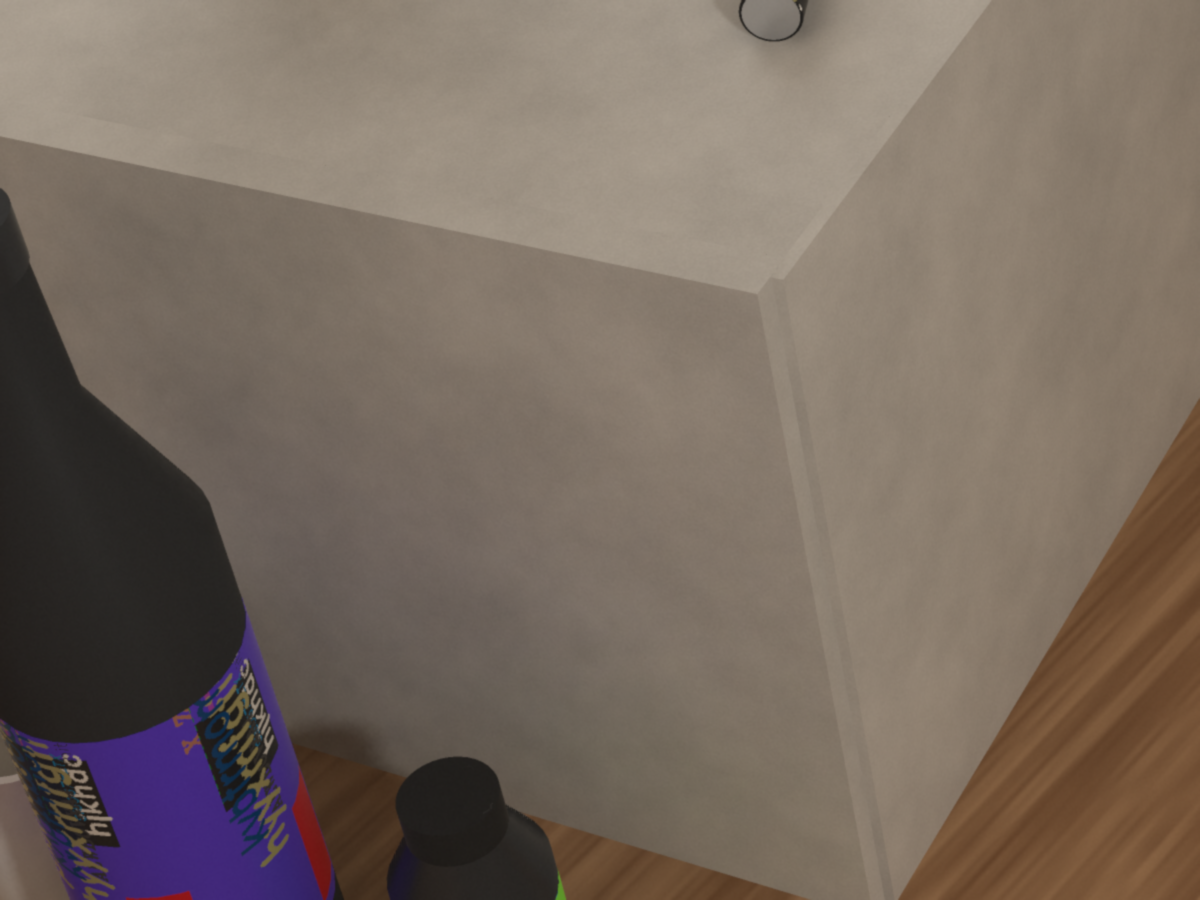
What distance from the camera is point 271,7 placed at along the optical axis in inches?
39.58

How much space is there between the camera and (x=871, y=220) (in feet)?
2.962

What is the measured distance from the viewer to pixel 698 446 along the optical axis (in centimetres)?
91.2

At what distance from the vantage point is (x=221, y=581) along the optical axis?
920mm

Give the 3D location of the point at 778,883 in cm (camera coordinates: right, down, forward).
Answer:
(5.4, 13.2, 103.0)

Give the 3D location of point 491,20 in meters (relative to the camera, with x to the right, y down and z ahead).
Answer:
(-0.031, -0.125, 0.979)

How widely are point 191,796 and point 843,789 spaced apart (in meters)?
0.190

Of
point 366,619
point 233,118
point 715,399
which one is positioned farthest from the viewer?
point 366,619

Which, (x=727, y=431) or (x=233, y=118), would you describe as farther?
(x=233, y=118)

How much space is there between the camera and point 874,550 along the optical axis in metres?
0.950

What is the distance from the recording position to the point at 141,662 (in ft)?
2.957

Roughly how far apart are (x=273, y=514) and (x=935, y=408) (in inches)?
8.28

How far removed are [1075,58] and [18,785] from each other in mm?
382

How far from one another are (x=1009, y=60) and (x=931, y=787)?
0.224 metres

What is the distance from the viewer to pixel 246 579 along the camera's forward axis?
1067 millimetres

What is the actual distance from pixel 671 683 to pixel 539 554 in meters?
0.055

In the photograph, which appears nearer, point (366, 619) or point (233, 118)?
point (233, 118)

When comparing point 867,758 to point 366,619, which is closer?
point 867,758

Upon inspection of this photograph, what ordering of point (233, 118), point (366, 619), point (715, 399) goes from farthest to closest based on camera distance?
point (366, 619) → point (233, 118) → point (715, 399)

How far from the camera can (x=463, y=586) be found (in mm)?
1010

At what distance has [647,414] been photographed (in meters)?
0.914

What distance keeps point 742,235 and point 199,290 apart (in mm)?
182

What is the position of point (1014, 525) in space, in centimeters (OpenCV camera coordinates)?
(12.8, 2.3, 104.0)
